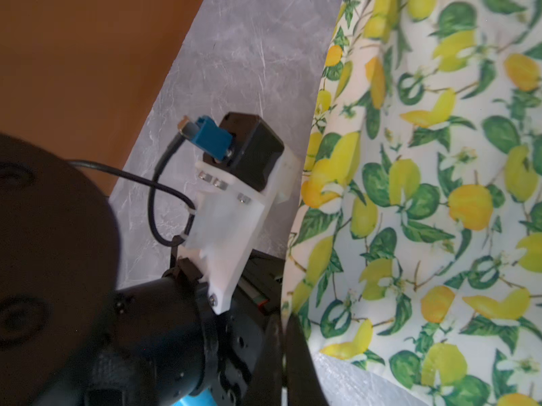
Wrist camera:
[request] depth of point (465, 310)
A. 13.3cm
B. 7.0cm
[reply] A
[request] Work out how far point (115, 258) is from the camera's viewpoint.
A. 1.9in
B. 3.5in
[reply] A
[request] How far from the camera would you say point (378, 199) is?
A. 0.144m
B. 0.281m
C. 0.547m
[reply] A
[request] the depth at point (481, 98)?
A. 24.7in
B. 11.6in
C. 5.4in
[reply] C
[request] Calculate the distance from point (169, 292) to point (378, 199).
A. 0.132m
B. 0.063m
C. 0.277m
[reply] A
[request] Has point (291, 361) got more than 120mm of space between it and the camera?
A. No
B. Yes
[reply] A
